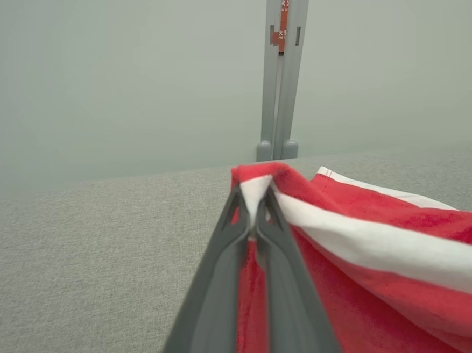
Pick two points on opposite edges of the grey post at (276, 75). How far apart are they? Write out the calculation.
Actual size ≈ 8.1 cm
Opposite edges: (263, 75), (298, 77)
Apparent size = √((298 − 263)² + (77 − 75)²) = 35 px
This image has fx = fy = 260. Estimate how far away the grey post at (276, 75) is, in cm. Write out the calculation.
Depth = focal length × actual size / apparent size = 260 × 8.1 / 35 = 60.2 cm
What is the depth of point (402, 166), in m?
0.362
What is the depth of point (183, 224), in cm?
26.4
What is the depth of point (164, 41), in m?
0.503
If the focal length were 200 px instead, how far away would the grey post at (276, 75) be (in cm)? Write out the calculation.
Depth = focal length × actual size / apparent size = 200 × 8.1 / 35 = 46.3 cm
